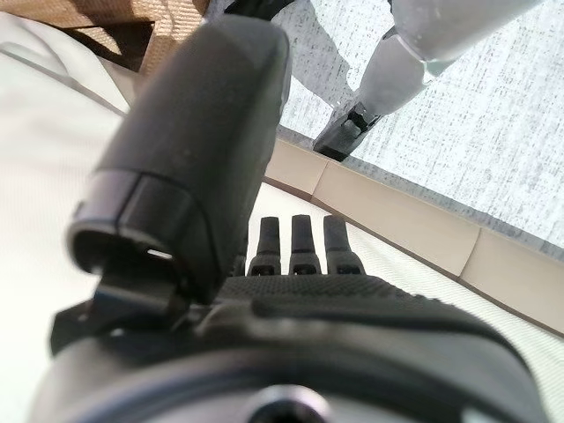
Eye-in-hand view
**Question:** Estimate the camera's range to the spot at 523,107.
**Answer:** About 553mm

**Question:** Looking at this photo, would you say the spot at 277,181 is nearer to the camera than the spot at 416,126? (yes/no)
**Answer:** Yes

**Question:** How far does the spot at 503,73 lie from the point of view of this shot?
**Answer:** About 550mm

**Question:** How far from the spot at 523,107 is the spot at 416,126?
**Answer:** About 210mm

